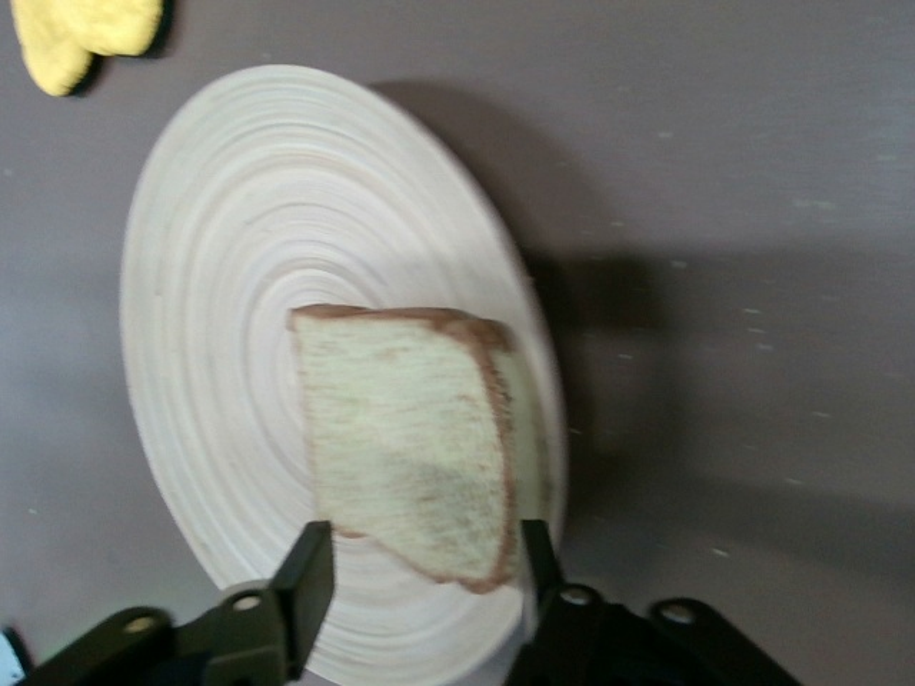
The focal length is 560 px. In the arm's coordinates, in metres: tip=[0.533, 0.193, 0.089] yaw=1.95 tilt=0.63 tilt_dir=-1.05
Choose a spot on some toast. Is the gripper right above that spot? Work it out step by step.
Toast: pixel (408, 445)
Where the gripper would land: (497, 493)
Offset right in the picture ≈ -0.047 m
Offset up in the picture ≈ 0.006 m
Picture right, in the arm's axes = (cos(yaw), sin(yaw)) = (cos(1.95), sin(1.95)) = (-0.370, 0.929)
Picture up, in the arm's axes = (-sin(yaw), cos(yaw)) = (-0.929, -0.370)
Move = offset right · picture right + offset up · picture up = -0.047 · (-0.370, 0.929) + 0.006 · (-0.929, -0.370) = (0.012, -0.046) m
Goal = tip + move = (0.533, 0.193) + (0.012, -0.046) = (0.545, 0.147) m
Length of the move = √(0.012² + (-0.046)²) = 0.048 m
Lined up (within 0.02 m)? 0.048 ≥ 0.02, so no
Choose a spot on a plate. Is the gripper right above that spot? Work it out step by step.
Plate: pixel (243, 272)
Where the gripper would land: (497, 493)
Offset right in the picture ≈ -0.181 m
Offset up in the picture ≈ 0.071 m
Picture right, in the arm's axes = (cos(yaw), sin(yaw)) = (cos(1.95), sin(1.95)) = (-0.370, 0.929)
Picture up, in the arm's axes = (-sin(yaw), cos(yaw)) = (-0.929, -0.370)
Move = offset right · picture right + offset up · picture up = -0.181 · (-0.370, 0.929) + 0.071 · (-0.929, -0.370) = (0.001, -0.194) m
Goal = tip + move = (0.533, 0.193) + (0.001, -0.194) = (0.534, -0.001) m
Length of the move = √(0.001² + (-0.194)²) = 0.194 m
Lined up (within 0.02 m)? 0.194 ≥ 0.02, so no
